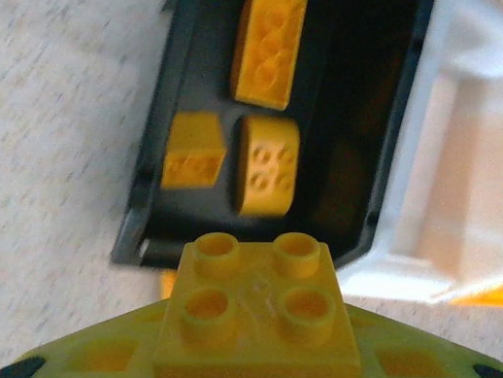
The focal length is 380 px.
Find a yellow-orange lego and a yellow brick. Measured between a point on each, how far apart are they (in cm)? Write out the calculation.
Yellow-orange lego: pixel (274, 12), depth ≈ 21.1 cm
Yellow brick: pixel (269, 139), depth ≈ 22.7 cm
Offset in the image plane ≈ 7.0 cm
Depth offset = 22.7 - 21.1 = 1.6 cm
Total distance = √(offset in the image plane² + depth offset²) = √(7.0² + 1.6²) = 7.2 cm
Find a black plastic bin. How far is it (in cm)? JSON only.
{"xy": [371, 2], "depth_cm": 20.2}
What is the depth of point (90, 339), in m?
0.069
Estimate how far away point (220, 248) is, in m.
0.079
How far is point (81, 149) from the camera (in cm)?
21.1
